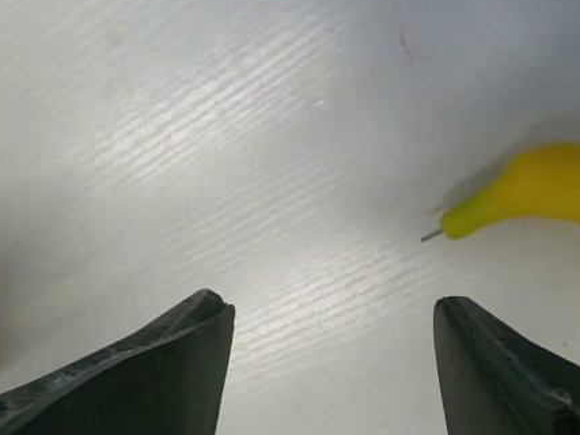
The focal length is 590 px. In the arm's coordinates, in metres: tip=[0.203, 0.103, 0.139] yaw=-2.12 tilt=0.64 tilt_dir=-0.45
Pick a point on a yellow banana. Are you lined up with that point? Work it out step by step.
Yellow banana: pixel (575, 182)
Where the gripper would land if lowered straight down: (355, 211)
Gap right in the picture: about 0.093 m
Gap up in the picture: about 0.019 m
Picture right, in the arm's axes = (cos(yaw), sin(yaw)) = (cos(-2.12), sin(-2.12)) = (-0.522, -0.853)
Picture up, in the arm's axes = (-sin(yaw), cos(yaw)) = (0.853, -0.522)
Move = gap right * picture right + gap up * picture up = 0.093 * (-0.522, -0.853) + 0.019 * (0.853, -0.522) = (-0.032, -0.089) m
New position = tip + move = (0.203, 0.103) + (-0.032, -0.089) = (0.171, 0.014) m
Length of the move = sqrt((-0.032)^2 + (-0.089)^2) = 0.095 m
Lined up (within 0.02 m)? 0.095 >= 0.02, so no
